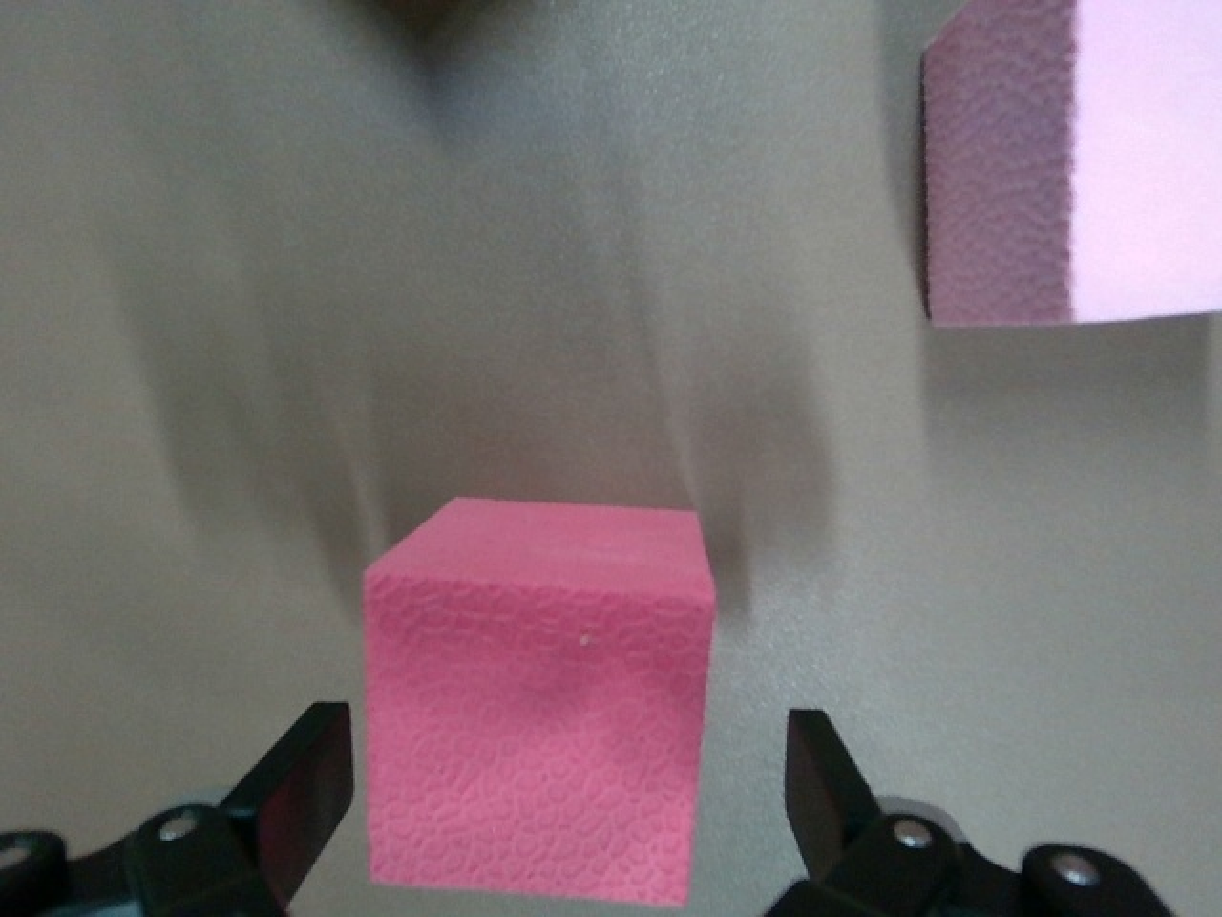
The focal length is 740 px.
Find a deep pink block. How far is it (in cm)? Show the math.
Pixel: (541, 700)
Endpoints: (368, 686), (703, 710)
Apparent span = sqrt((703 - 368)**2 + (710 - 686)**2) = 336 px
Physical span ~ 5.7 cm
Depth = focal length * physical span / apparent span = 740 * 5.7 / 336 = 12.6 cm
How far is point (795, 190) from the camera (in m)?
0.165
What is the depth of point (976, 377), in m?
0.171
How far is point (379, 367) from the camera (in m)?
0.176
